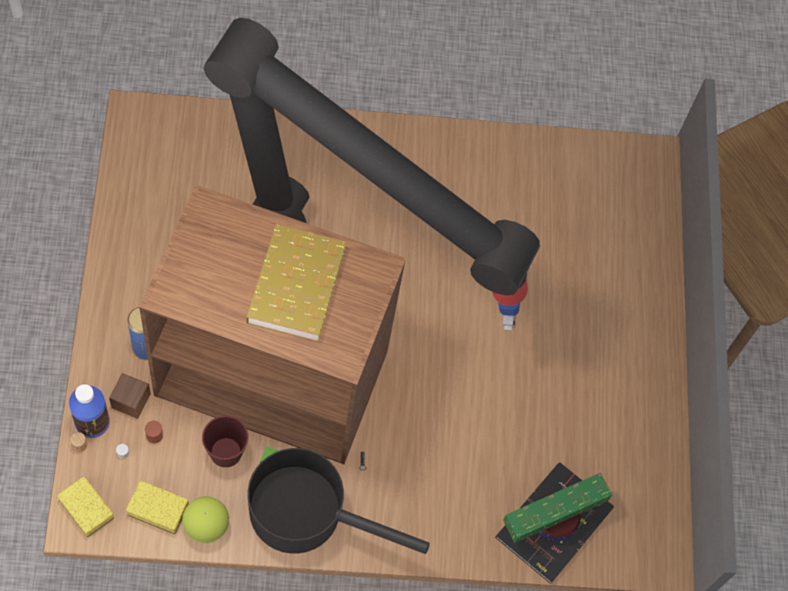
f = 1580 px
What distance is pixel 548,210 from the camera at?
Answer:
10.3 feet.
Find the distance between the box near 557,507 and the pot near 306,504.
Answer:
approx 1.5 feet
Straight-line distance, the cylinder near 78,442 to the sponge near 157,507?
Answer:
They're about 0.6 feet apart.
Q: distance between pixel 411,548 and pixel 548,210?
Answer:
Roughly 2.6 feet.
Could you work out the distance between pixel 725,354 and pixel 332,352?
Answer:
approx 2.5 feet
How long would a straight line from pixel 732,517 to pixel 293,104 be?
Answer:
It comes to 3.4 feet.
Say the depth of the sponge near 157,507.
Answer:
I'd estimate 9.2 feet.
